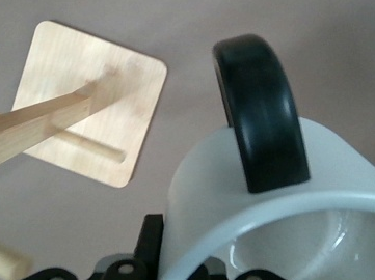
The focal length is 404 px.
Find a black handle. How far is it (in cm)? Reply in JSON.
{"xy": [263, 111], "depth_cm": 10.1}
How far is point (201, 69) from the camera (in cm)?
46.9
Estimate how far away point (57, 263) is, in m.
0.514
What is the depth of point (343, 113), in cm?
46.4
